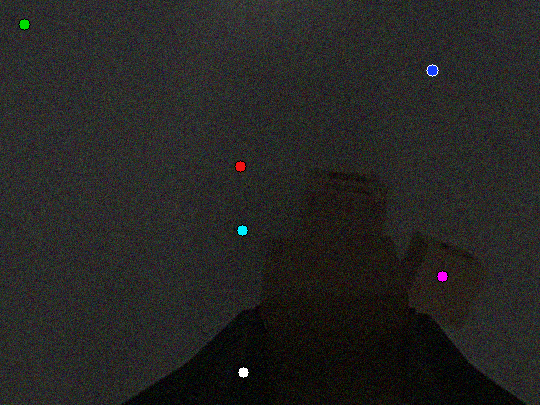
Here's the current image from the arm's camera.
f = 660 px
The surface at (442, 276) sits 27.5cm from the camera.
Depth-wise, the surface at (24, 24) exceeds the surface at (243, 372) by 17.1cm.
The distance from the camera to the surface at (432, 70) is 28.6cm.
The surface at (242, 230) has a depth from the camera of 30.2cm.
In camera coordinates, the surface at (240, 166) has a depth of 29.6cm.
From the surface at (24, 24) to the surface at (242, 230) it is 12.0cm.
